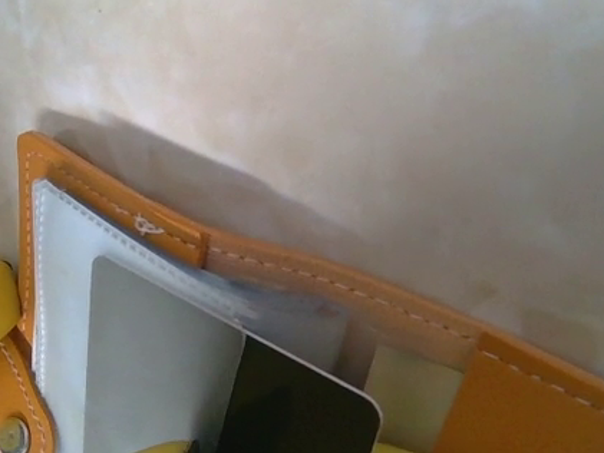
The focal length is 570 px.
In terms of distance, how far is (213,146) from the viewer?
0.319 ft

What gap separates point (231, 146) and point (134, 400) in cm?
5.4

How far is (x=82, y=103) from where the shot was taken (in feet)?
0.368

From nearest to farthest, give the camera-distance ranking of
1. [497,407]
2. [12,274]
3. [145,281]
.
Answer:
[497,407] → [145,281] → [12,274]

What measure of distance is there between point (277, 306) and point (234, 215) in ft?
0.059

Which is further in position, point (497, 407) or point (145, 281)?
point (145, 281)

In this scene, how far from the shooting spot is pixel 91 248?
0.353 feet

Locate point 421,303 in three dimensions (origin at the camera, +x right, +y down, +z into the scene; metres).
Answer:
(0.017, 0.011, 0.082)

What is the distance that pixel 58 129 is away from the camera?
117mm

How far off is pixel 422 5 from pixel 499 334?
0.045 metres

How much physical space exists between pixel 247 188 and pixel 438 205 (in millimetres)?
32

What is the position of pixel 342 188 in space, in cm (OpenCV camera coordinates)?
(0.6, -0.6, 8.6)

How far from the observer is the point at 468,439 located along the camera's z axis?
3.10 inches

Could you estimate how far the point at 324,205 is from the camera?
0.289ft

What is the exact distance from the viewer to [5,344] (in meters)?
0.130

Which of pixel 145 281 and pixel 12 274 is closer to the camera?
pixel 145 281

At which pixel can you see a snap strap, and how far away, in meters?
(12, 429), 0.130 meters

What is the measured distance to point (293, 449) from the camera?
0.291 feet
